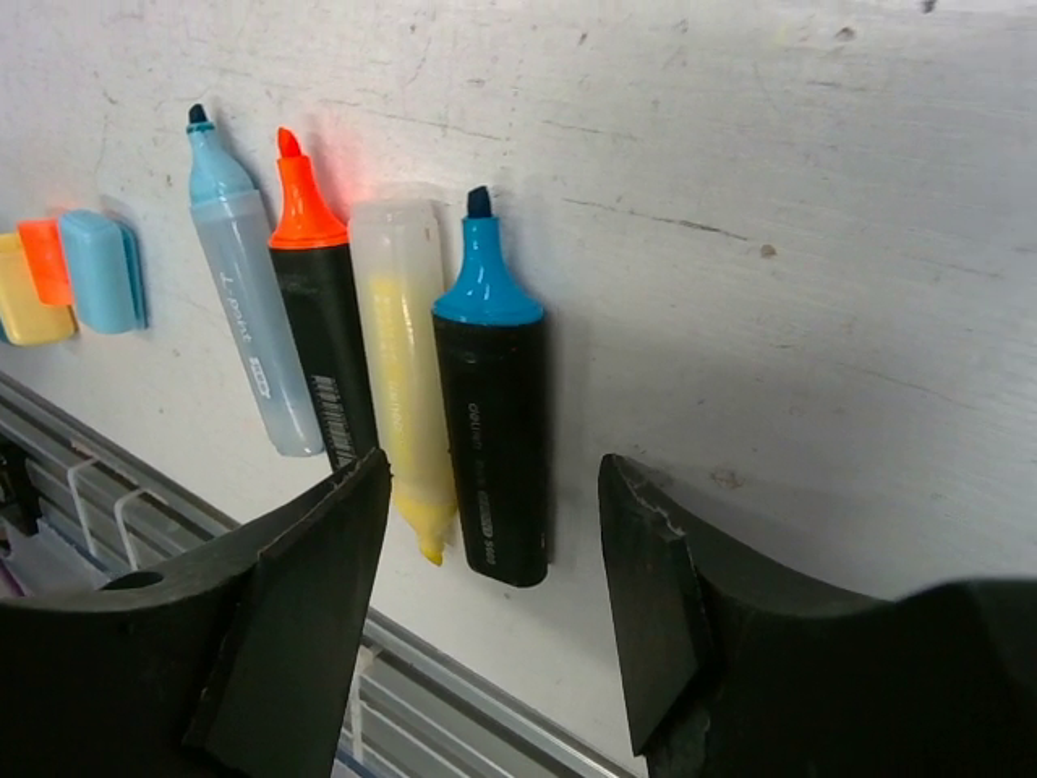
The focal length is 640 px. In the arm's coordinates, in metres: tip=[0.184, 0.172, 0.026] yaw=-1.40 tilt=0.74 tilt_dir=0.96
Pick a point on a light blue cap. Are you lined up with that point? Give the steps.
Light blue cap: pixel (102, 260)
Going straight down, the gripper lands at: (495, 466)
Offset right in the picture ≈ -0.160 m
Offset up in the picture ≈ 0.034 m
Picture right, in the arm's axes = (cos(yaw), sin(yaw)) = (cos(-1.40), sin(-1.40)) = (0.170, -0.985)
Picture up, in the arm's axes = (-sin(yaw), cos(yaw)) = (0.985, 0.170)
Move = offset right · picture right + offset up · picture up = -0.160 · (0.170, -0.985) + 0.034 · (0.985, 0.170) = (0.006, 0.163) m
New position = tip + move = (0.184, 0.172) + (0.006, 0.163) = (0.190, 0.335) m
Length of the move = √(0.006² + 0.163²) = 0.163 m
Lined up (within 0.02 m)? 0.163 ≥ 0.02, so no
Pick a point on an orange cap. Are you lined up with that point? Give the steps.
Orange cap: pixel (41, 242)
Going straight down, the gripper lands at: (495, 466)
Offset right in the picture ≈ -0.206 m
Offset up in the picture ≈ 0.036 m
Picture right, in the arm's axes = (cos(yaw), sin(yaw)) = (cos(-1.40), sin(-1.40)) = (0.170, -0.985)
Picture up, in the arm's axes = (-sin(yaw), cos(yaw)) = (0.985, 0.170)
Move = offset right · picture right + offset up · picture up = -0.206 · (0.170, -0.985) + 0.036 · (0.985, 0.170) = (0.000, 0.209) m
New position = tip + move = (0.184, 0.172) + (0.000, 0.209) = (0.184, 0.381) m
Length of the move = √(0.000² + 0.209²) = 0.209 m
Lined up (within 0.02 m)? 0.209 ≥ 0.02, so no
